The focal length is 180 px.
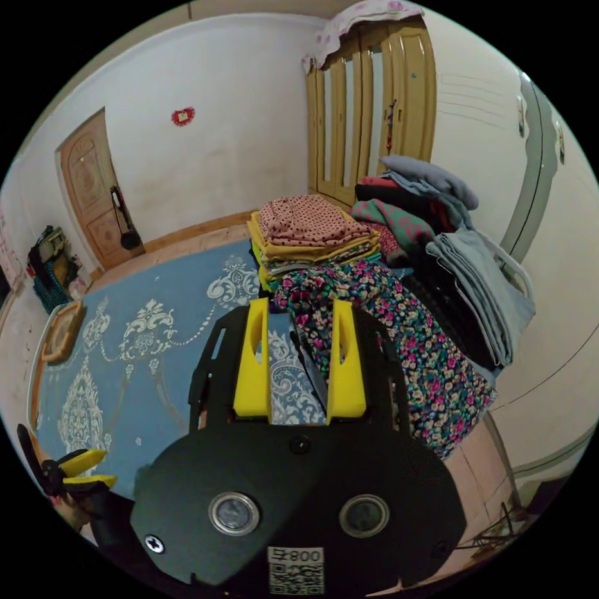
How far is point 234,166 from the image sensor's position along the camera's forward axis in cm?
193.9

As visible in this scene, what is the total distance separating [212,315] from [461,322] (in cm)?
91.0

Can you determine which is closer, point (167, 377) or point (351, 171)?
point (167, 377)

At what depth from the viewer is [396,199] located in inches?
27.81

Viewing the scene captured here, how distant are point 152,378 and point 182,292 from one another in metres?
0.416

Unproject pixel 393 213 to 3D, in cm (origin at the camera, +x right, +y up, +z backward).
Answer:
(42.5, 39.2, -70.6)

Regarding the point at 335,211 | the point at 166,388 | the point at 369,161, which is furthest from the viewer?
the point at 369,161

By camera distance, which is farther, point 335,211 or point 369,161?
point 369,161

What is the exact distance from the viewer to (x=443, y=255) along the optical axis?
1.593 ft

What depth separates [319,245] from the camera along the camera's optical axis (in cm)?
48.6

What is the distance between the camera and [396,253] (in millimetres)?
741

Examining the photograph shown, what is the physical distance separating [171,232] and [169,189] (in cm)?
63.3

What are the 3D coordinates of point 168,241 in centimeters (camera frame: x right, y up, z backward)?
(-194.5, 88.1, -221.3)

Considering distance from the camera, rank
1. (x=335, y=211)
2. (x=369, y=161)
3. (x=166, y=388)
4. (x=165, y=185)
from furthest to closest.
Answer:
(x=165, y=185), (x=369, y=161), (x=335, y=211), (x=166, y=388)

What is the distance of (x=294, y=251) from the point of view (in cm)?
47.3

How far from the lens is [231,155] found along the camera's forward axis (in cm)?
183.4

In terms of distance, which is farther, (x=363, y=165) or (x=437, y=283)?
(x=363, y=165)

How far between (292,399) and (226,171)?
2656mm

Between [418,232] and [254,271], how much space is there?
74.5 cm

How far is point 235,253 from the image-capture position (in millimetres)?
933

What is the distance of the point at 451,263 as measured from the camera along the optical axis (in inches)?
18.26

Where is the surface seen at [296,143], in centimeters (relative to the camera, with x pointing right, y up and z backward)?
(-4.5, 216.3, -197.7)

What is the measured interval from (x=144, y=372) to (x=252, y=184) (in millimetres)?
2529
